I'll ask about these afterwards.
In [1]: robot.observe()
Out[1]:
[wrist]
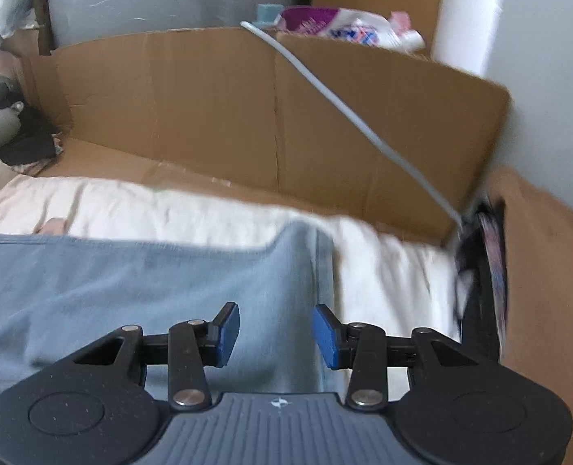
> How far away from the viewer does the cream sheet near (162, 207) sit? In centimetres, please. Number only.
36.4
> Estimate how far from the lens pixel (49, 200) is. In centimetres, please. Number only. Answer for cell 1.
35.9
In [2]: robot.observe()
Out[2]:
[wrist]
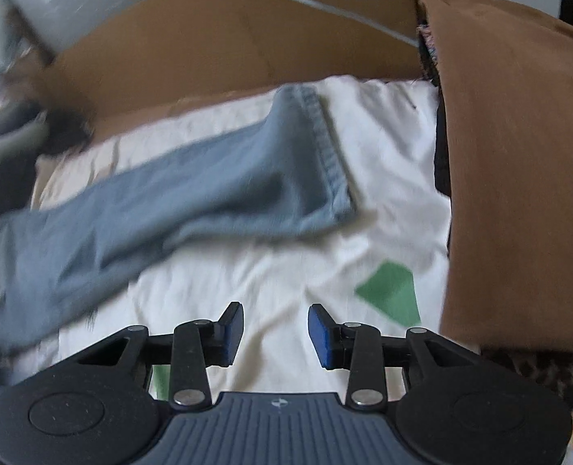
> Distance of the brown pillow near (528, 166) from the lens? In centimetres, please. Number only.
12.6
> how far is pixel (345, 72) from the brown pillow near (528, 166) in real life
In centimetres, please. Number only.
31.5
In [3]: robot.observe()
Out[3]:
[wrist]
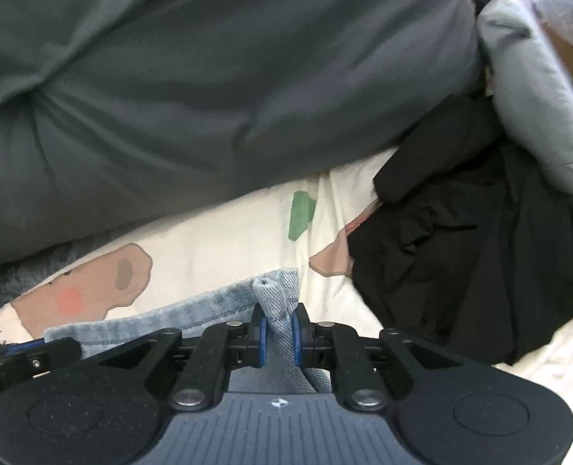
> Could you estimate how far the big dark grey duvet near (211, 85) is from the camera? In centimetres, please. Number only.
19.1
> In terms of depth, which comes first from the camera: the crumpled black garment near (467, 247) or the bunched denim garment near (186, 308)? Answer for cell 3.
bunched denim garment
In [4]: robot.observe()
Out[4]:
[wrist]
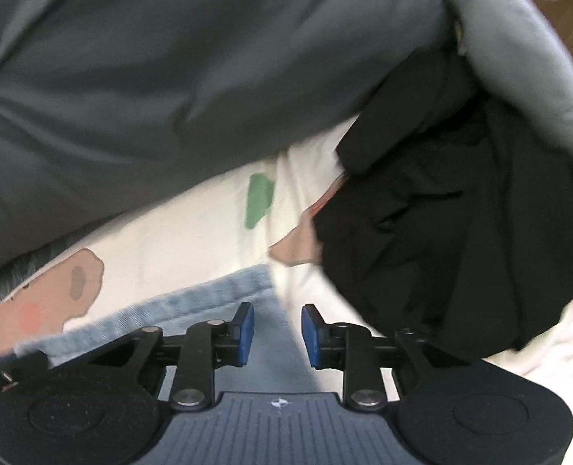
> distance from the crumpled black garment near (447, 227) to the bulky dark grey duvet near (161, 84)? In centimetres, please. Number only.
20.8
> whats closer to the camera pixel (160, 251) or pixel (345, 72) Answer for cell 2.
pixel (160, 251)
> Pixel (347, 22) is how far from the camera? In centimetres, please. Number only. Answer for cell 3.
17.5
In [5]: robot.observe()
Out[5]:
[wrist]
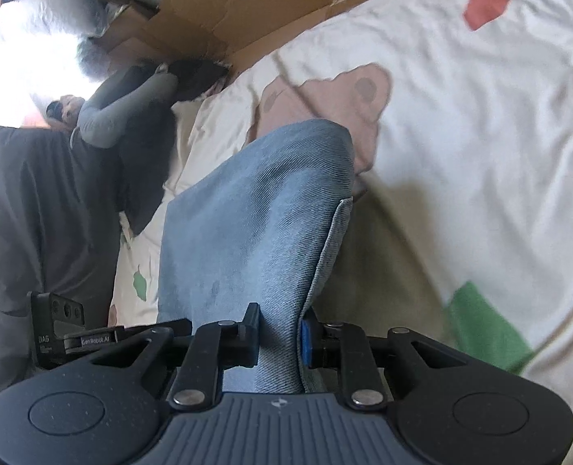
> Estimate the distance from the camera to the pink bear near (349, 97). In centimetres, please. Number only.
27.3
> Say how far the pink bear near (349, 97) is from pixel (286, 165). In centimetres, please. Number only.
15.7
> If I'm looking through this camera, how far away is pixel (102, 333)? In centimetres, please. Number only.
21.4
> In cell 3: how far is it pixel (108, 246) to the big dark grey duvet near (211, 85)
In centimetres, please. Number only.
19.1
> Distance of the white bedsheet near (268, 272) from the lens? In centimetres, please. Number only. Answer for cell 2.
25.3
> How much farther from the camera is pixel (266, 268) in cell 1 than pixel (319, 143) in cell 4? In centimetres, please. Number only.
4.8
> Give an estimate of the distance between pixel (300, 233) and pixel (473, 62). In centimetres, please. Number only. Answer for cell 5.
20.6
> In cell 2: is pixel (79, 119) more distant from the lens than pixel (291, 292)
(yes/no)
yes
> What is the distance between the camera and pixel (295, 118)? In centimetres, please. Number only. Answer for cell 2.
30.6
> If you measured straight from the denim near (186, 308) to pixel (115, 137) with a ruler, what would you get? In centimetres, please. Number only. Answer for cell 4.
13.1
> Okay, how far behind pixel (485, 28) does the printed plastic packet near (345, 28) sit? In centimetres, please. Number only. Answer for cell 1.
8.1
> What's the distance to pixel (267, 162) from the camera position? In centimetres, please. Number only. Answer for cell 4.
25.5
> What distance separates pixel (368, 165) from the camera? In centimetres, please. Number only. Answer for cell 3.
27.1
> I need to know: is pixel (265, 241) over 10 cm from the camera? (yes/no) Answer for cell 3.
yes
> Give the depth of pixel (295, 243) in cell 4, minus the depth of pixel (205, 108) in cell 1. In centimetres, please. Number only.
-13.2
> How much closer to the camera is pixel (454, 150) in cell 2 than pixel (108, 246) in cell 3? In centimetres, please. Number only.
12.2
